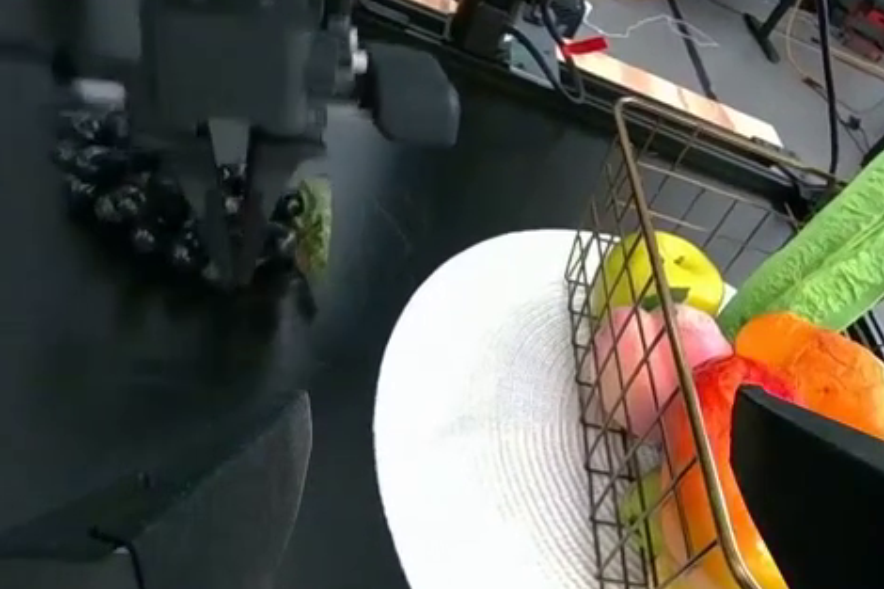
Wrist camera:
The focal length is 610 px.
Prompt: What's the lateral misalignment of the smooth red-orange toy fruit at column 847, row 386 relative to the jaws, in millimeters? Answer in JSON. Use signs: + is left.
Response: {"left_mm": -161}

Prompt: how far ahead of the gripper tips is the smooth red-orange toy fruit at column 847, row 386 along its axis
I need it in millimeters. Answer in JSON.
Response: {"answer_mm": 156}

